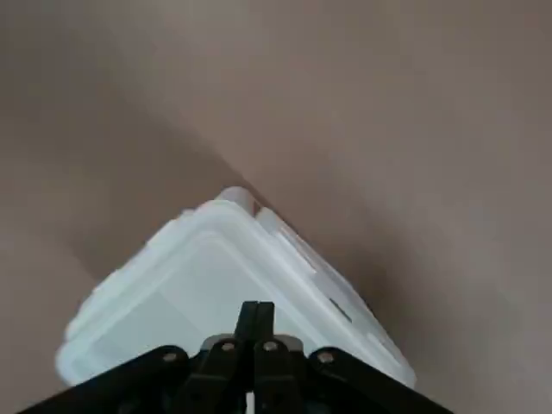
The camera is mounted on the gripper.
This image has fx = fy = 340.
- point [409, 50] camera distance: 28.0 cm.
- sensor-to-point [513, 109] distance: 29.3 cm.
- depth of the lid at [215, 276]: 19.1 cm.
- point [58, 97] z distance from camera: 28.6 cm.
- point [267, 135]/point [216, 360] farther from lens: Point [267, 135].
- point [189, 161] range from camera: 30.0 cm.
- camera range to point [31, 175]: 30.2 cm.
